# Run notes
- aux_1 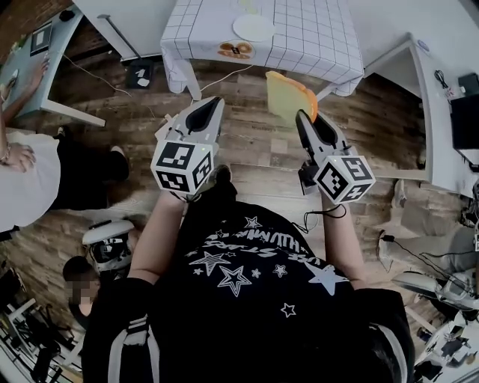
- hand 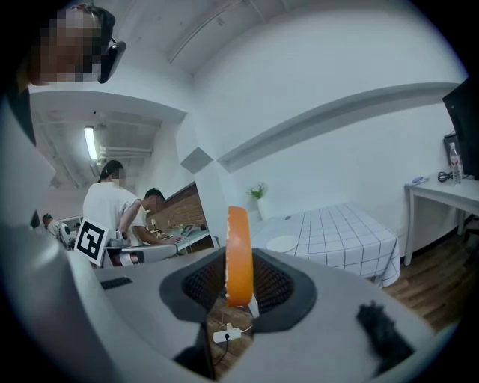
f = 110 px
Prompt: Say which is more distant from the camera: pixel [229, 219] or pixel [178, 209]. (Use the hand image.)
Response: Pixel [178, 209].

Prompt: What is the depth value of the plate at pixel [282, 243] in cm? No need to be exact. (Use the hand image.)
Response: About 50 centimetres.

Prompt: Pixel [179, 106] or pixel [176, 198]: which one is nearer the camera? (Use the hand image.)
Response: Pixel [179, 106] is closer.

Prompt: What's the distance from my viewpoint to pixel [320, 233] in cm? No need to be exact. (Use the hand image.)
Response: Somewhere near 46 centimetres.

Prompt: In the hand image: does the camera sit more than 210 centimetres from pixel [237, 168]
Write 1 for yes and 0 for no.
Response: 0

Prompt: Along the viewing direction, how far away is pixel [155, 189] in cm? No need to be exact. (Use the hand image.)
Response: Close to 121 centimetres.

